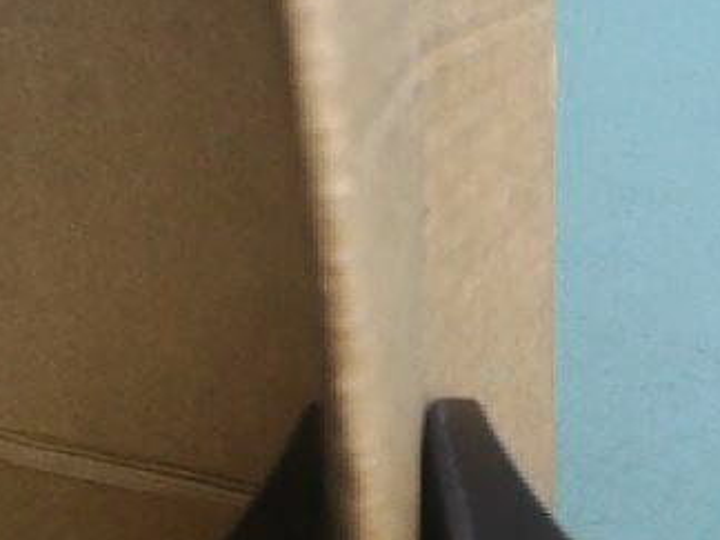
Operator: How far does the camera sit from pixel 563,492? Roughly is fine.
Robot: 36 cm.
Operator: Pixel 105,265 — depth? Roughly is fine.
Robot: 18 cm.
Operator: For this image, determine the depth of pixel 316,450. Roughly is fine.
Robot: 11 cm.
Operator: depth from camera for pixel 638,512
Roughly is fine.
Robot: 36 cm.
